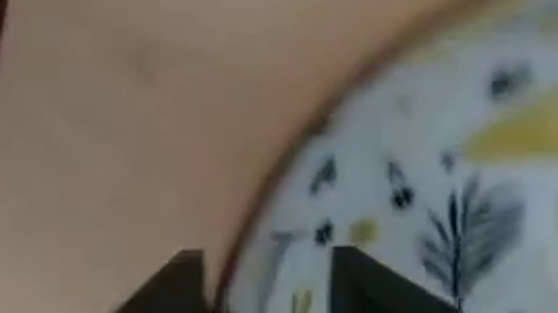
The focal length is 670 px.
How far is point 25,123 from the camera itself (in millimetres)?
134

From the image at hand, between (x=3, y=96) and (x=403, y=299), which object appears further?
(x=3, y=96)

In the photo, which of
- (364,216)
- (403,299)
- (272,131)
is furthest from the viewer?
(272,131)

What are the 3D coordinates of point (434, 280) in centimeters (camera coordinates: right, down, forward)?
(2.9, 2.4, 13.2)

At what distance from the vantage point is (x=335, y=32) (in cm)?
14.3

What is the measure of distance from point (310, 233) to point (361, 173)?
15mm

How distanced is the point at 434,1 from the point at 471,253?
53 mm

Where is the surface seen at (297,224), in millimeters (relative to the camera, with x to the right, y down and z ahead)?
(3, 12, 119)

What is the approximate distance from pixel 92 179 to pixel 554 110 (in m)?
0.093

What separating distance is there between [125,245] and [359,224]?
5.4cm

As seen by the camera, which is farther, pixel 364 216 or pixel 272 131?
pixel 272 131

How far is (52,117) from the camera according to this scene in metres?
0.135

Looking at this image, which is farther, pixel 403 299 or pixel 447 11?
pixel 447 11

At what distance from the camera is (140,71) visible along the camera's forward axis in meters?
0.137

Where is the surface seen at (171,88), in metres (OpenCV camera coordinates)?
(-0.023, -0.014, 0.139)

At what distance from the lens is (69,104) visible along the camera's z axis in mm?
135

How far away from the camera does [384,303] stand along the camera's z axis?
0.277ft

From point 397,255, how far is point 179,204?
4.8 centimetres

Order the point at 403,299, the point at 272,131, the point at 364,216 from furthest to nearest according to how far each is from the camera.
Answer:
the point at 272,131
the point at 364,216
the point at 403,299

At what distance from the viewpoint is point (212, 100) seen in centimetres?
14.2

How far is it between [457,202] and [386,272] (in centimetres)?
4.0

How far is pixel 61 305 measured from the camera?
147 millimetres

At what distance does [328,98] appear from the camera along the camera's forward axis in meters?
0.147
